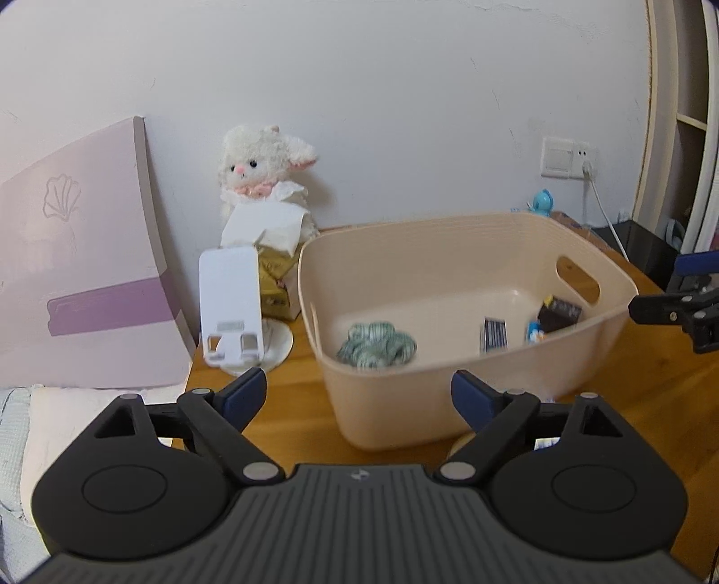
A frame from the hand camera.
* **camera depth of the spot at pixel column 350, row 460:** 25.6 centimeters
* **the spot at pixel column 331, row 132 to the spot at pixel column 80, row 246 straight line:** 52.1 centimeters
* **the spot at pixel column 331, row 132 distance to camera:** 53.2 centimeters
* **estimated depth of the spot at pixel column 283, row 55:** 44.0 centimeters
